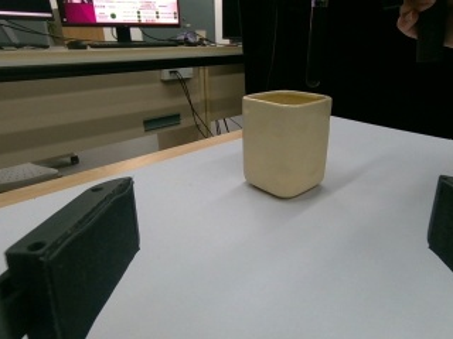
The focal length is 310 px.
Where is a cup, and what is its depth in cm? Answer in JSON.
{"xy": [285, 115], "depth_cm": 31.0}
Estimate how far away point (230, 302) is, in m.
0.22
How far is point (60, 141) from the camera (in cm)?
129.5
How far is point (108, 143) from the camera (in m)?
1.44
